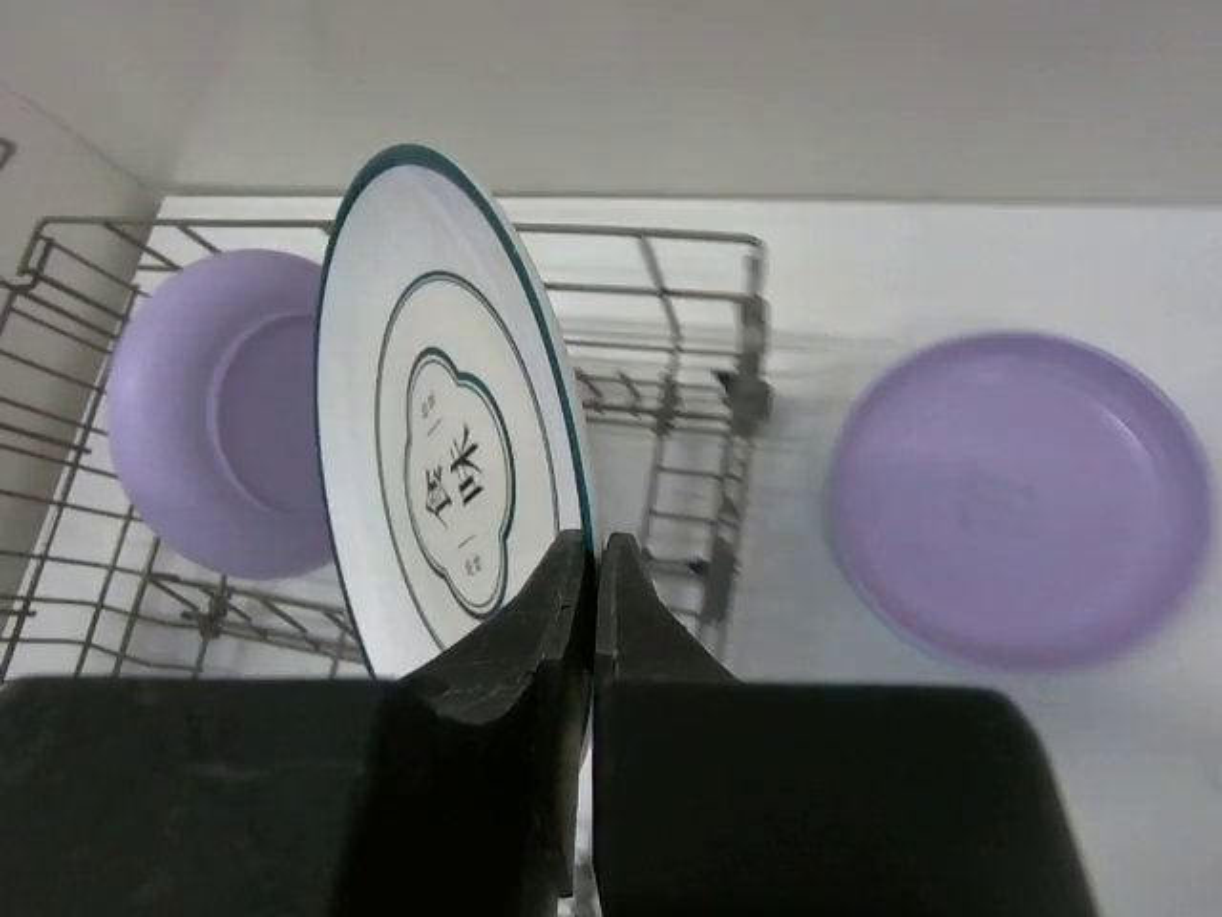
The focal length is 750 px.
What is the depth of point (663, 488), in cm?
51.0
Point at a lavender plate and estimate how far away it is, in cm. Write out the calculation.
Pixel: (212, 409)
Endpoints: (209, 256), (222, 574)
Apparent size = sqrt((222 - 209)^2 + (574 - 256)^2) = 318 px
True size: about 16.1 cm
Distance from the camera = focal length * true size / apparent size = 750 * 16.1 / 318 = 38.0 cm
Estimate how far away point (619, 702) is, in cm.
3.3
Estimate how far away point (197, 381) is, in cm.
34.7
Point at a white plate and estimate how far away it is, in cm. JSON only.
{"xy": [449, 461], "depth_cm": 20.8}
